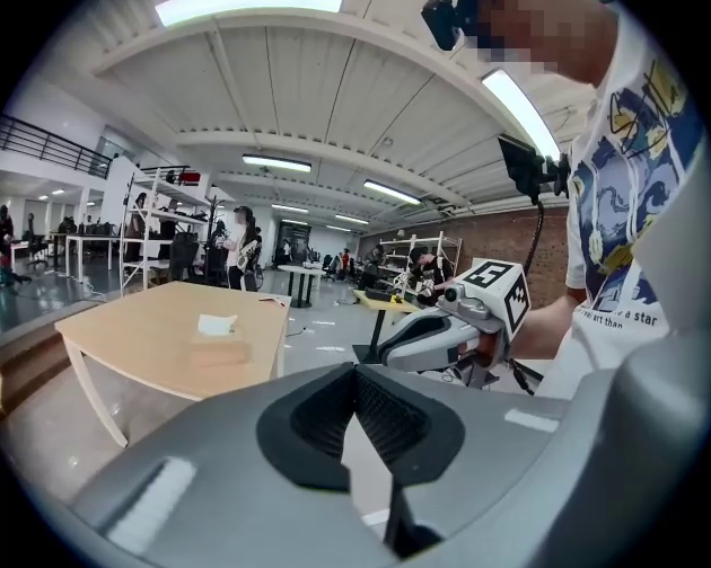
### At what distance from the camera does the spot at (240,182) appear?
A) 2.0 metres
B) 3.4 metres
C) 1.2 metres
B)

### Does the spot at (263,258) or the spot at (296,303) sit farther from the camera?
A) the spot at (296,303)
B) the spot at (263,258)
B)

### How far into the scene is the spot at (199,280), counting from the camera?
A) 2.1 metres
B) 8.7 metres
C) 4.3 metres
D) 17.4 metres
A)

